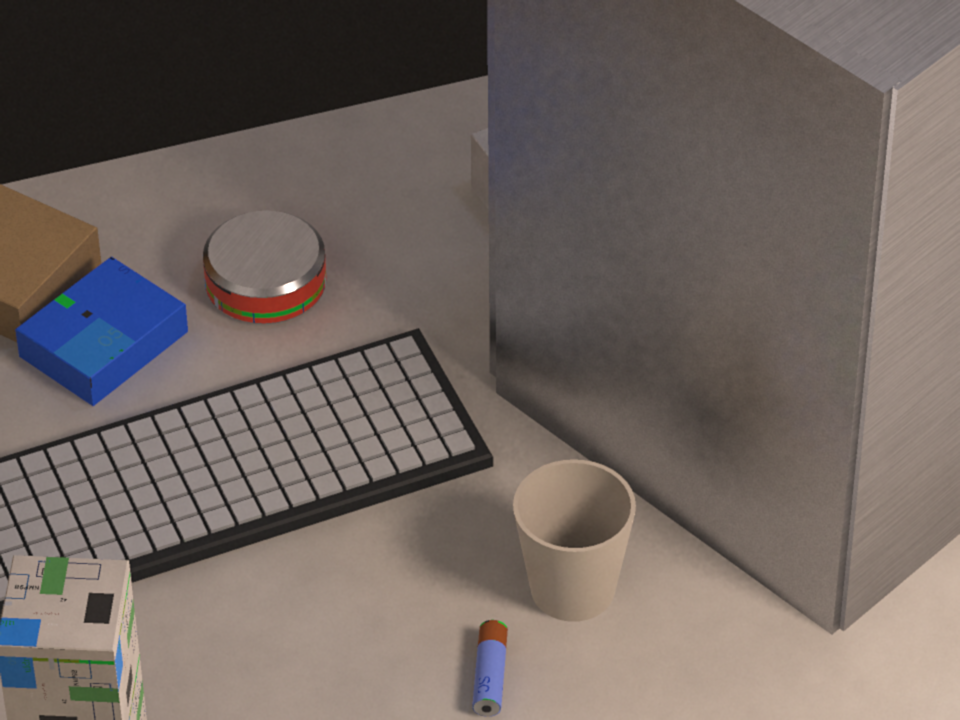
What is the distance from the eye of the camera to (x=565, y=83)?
2.323 m

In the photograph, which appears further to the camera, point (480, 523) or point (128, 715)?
point (480, 523)

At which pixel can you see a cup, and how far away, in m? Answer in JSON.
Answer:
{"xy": [573, 536], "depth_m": 2.471}

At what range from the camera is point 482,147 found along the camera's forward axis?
267.7cm

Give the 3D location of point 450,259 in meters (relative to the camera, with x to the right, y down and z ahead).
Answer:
(-0.021, -0.071, 2.677)

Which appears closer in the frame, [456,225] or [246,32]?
[456,225]

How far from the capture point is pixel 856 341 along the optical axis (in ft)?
7.364

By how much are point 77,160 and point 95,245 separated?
0.574 meters

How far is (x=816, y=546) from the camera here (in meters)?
2.397

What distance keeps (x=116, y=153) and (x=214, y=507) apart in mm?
790

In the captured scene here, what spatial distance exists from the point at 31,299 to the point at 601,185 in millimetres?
463

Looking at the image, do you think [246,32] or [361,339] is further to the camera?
[246,32]

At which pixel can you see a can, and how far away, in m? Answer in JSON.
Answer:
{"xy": [264, 267], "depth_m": 2.623}

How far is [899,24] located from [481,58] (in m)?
1.173

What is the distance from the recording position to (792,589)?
2.445 metres

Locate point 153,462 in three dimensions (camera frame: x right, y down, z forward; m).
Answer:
(-0.217, 0.068, 2.523)

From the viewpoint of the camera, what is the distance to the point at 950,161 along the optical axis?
2195mm

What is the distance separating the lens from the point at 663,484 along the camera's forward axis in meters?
2.492

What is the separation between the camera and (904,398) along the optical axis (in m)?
2.322
